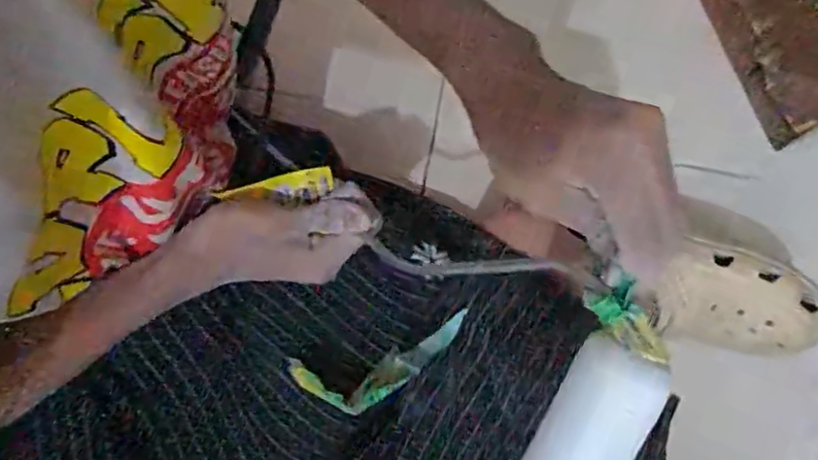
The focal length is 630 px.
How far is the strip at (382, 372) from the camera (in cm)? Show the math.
Opposite edges: (285, 361), (468, 310)
Actual size ≈ 13.2 cm
Apparent size = √((468 − 285)² + (361 − 310)²) = 190 px
Distance from the camera = focal length × actual size / apparent size = 630 × 13.2 / 190 = 43.8 cm
